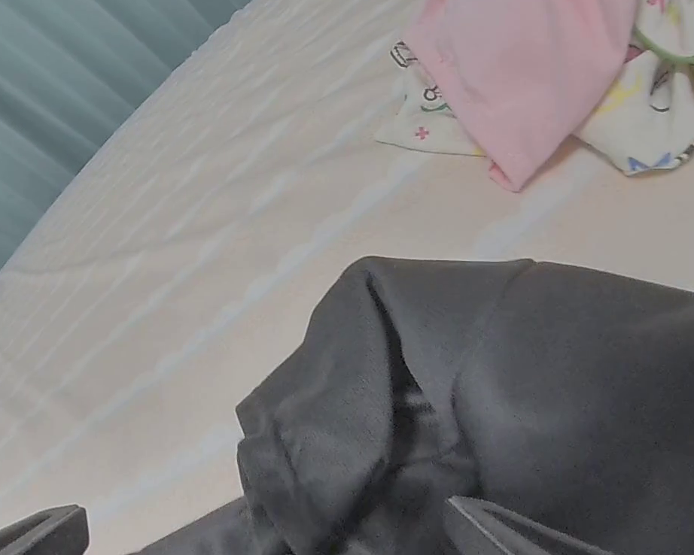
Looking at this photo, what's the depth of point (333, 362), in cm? Relative to the camera, point (333, 362) sits at a depth of 15.0 centimeters.
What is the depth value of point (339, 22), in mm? Along the camera's viewing axis, point (339, 22) is 419 millimeters out.
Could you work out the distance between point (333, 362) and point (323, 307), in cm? The 3D distance between point (333, 362) and point (323, 307) comes to 2.8 centimeters.
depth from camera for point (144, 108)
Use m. From the viewpoint of this photo, point (144, 108) is 0.807 meters away.
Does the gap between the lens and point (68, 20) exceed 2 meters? No.
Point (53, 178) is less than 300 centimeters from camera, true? Yes.
